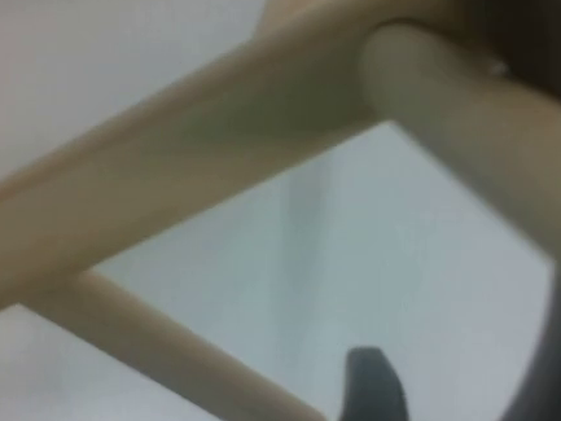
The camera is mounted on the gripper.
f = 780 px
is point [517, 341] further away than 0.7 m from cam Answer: no
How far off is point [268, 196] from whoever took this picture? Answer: Maybe 0.289 m.
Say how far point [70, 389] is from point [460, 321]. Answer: Just about 0.153 m.
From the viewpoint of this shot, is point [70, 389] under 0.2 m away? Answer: no
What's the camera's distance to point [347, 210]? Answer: Roughly 0.289 m from the viewpoint.
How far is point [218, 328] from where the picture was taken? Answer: Roughly 0.296 m.
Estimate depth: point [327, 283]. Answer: Point [327, 283] sits about 0.293 m away.
